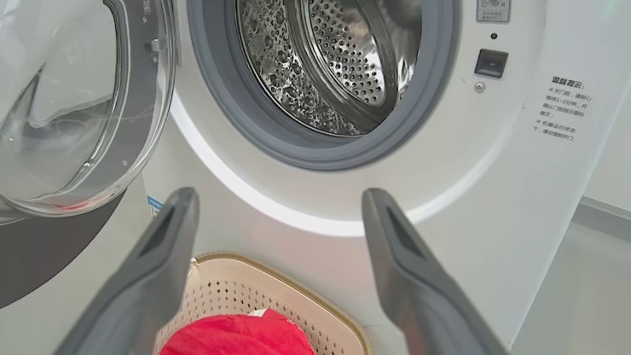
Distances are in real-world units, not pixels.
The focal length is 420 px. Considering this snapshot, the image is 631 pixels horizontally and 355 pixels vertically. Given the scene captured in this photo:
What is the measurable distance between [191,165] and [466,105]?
0.372 metres

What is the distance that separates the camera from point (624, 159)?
86.2 centimetres

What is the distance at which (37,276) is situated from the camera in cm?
35.0

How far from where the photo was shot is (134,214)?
2.775 ft

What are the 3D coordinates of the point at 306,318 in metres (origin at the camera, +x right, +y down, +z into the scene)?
(-0.014, 0.177, 0.538)

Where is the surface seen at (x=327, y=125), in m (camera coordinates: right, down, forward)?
(0.012, -0.060, 0.488)

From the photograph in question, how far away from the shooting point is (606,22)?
284 mm

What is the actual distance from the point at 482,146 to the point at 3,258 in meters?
0.410

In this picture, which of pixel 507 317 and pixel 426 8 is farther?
pixel 507 317

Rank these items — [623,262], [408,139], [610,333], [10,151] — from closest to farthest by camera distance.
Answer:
[10,151]
[408,139]
[610,333]
[623,262]

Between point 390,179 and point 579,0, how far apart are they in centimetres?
21.7

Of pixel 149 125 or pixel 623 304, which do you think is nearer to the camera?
pixel 149 125

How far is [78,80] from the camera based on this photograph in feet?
0.987

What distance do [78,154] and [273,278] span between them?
12.48 inches

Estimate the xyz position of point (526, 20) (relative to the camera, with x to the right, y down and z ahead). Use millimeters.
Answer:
(151, -114, 318)

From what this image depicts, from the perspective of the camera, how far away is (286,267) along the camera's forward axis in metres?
0.560

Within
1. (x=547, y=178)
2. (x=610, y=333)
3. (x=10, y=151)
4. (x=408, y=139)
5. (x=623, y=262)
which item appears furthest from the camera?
(x=623, y=262)

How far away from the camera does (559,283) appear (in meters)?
0.810

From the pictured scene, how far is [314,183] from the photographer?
1.640 ft

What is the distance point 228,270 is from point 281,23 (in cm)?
33.4

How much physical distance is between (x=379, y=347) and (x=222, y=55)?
40.9 cm

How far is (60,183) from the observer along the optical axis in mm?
297

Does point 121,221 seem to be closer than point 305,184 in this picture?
No
